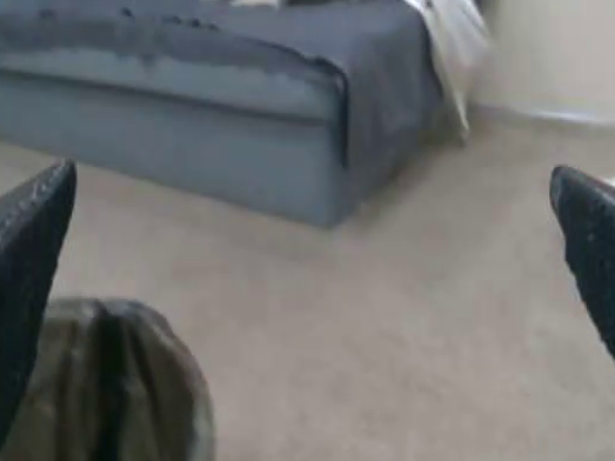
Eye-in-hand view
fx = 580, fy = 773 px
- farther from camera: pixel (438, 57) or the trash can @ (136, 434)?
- Pixel (438, 57) is further.
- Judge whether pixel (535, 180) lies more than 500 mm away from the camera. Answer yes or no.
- yes
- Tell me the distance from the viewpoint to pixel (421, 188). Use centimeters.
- Maybe 124.3 cm.
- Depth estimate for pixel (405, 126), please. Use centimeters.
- Roughly 118.5 cm from the viewpoint.
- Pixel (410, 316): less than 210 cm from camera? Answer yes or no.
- yes
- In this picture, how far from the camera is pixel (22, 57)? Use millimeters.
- Approximately 1414 mm.
